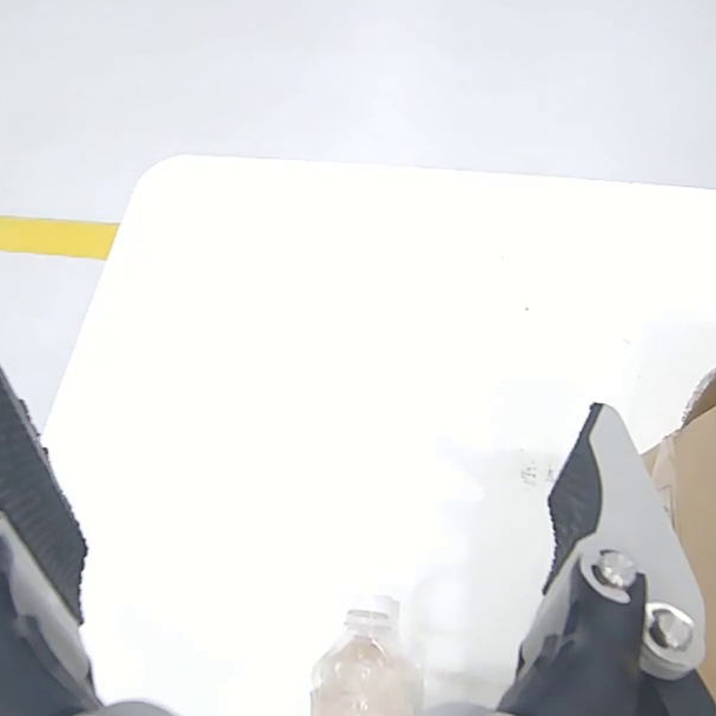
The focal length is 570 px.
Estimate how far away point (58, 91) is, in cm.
152.4
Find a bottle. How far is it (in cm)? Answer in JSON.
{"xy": [365, 681], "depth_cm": 37.6}
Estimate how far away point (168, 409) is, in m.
0.48
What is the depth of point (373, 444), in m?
0.45
